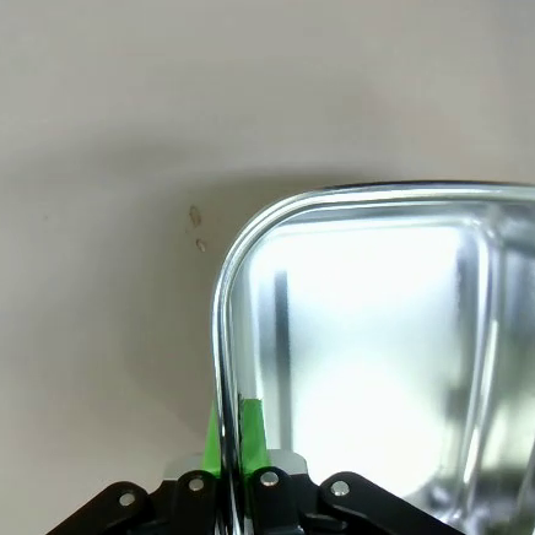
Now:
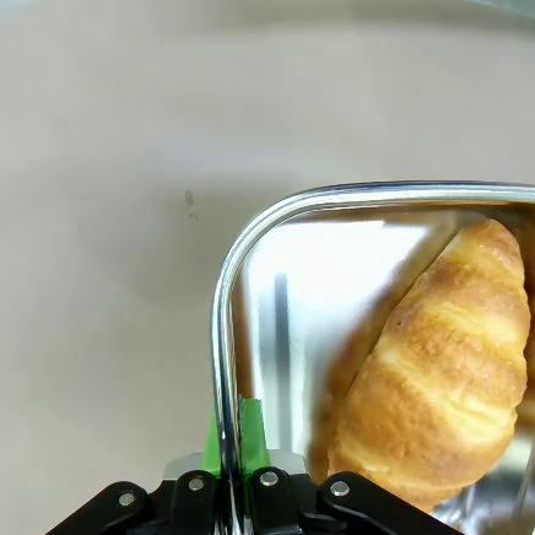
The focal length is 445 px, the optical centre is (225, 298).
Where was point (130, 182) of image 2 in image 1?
[111, 194]
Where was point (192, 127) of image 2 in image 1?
[197, 114]
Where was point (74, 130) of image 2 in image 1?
[33, 123]
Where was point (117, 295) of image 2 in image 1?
[98, 350]
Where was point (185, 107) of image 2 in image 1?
[188, 86]
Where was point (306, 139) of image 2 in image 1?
[356, 133]
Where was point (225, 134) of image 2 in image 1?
[245, 124]
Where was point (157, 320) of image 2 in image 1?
[153, 383]
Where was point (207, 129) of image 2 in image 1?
[220, 117]
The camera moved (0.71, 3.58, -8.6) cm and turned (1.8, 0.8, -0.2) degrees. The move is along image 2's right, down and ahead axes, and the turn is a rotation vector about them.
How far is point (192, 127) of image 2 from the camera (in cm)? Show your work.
Match in image 1: (197, 114)
Lens distortion: too large to triangulate
Depth ≈ 29.3 cm
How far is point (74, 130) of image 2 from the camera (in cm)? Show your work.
Match in image 1: (33, 123)
Lens distortion: too large to triangulate
Depth ≈ 28.4 cm
